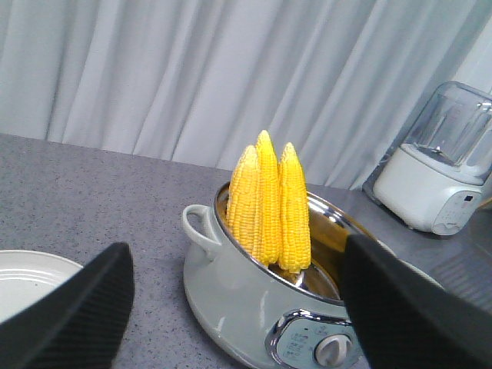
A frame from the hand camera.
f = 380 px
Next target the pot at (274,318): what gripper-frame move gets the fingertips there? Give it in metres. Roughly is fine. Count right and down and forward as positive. (+0.04, +0.20, +0.19)
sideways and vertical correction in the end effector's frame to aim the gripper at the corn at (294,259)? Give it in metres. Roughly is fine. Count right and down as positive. (+0.08, +0.22)
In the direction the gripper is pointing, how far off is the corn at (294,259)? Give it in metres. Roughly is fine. 0.31
